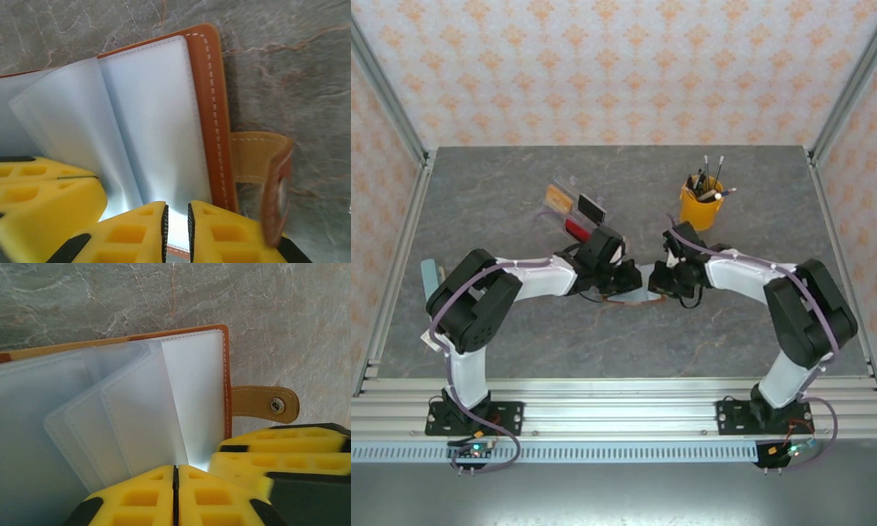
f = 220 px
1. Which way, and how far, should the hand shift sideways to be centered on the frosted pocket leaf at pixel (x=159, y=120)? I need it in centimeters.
left by 0.8
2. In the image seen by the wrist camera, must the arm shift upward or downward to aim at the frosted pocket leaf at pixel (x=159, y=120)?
up
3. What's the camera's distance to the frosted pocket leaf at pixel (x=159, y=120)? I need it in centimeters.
9.1
